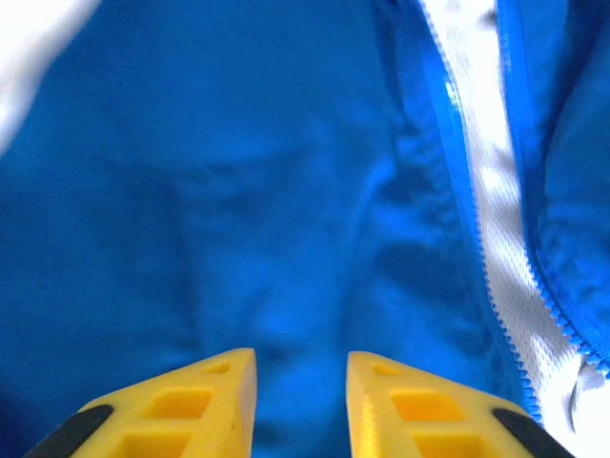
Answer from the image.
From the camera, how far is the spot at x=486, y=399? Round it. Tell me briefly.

I'd estimate 7 cm.

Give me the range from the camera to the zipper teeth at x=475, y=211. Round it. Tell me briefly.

The camera is 15 cm from the zipper teeth at x=475, y=211.

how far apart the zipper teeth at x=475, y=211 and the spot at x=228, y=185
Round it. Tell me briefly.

approx 10 cm

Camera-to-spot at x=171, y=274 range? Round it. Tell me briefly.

13 cm.

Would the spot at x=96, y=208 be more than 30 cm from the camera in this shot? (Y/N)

N

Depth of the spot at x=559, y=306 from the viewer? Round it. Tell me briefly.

I'd say 15 cm.

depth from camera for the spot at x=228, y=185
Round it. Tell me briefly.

It's about 13 cm away.

